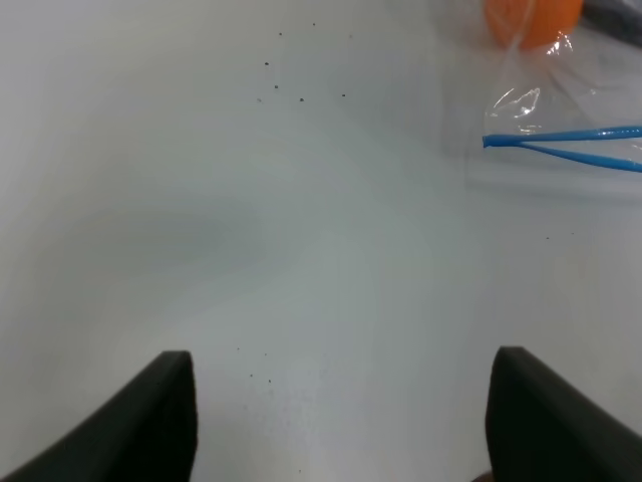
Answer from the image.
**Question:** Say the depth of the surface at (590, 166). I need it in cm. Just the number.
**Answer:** 45.0

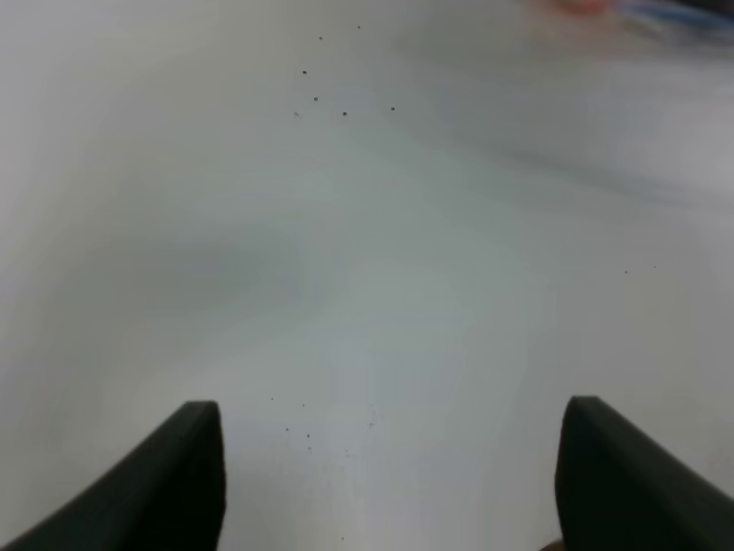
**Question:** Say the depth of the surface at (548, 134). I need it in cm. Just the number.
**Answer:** 46.3

